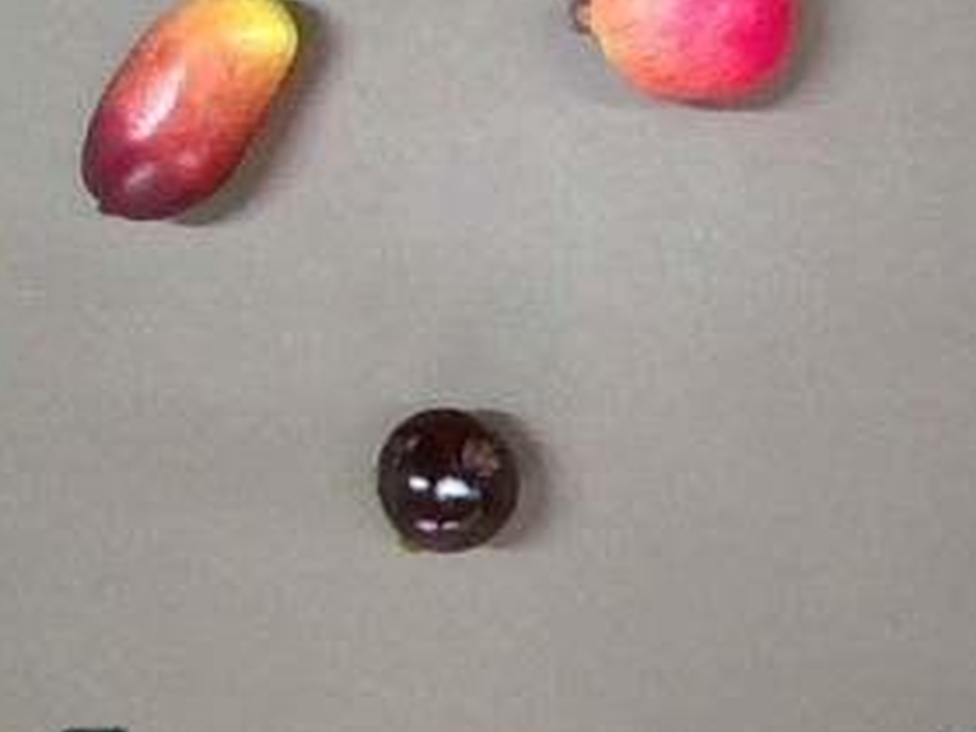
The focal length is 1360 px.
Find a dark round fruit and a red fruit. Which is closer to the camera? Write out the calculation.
Dark round fruit: pixel (446, 478), depth ≈ 55.5 cm
Red fruit: pixel (687, 12), depth ≈ 50.4 cm
Compare the depths: 50.4 < 55.5
Closer to the camera: red fruit
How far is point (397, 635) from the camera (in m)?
0.619
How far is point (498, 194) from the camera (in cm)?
59.8
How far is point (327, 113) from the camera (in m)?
0.620
